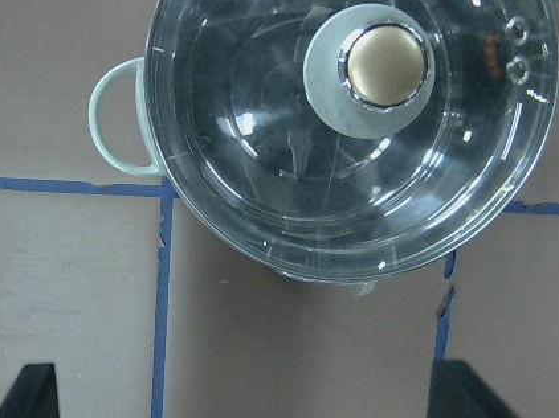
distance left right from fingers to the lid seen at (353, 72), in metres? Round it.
Around 0.06 metres to the right.
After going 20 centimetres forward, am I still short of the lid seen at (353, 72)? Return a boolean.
false
